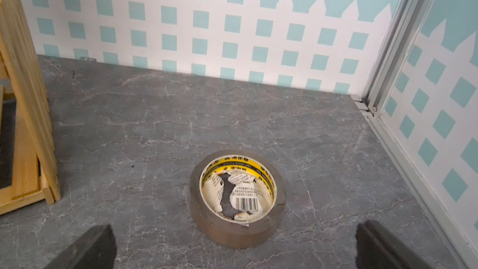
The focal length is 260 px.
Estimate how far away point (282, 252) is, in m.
0.236
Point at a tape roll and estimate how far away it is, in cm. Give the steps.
Position in the image: (236, 184)
Edge pixels: (237, 149), (237, 247)
Span in the image = 247 - 149 = 98 px
Real span ~ 10.0 cm
Distance = focal length * real span / span in the image = 260 * 10.0 / 98 = 26.5 cm
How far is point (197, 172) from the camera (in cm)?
27.4
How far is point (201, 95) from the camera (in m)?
0.438
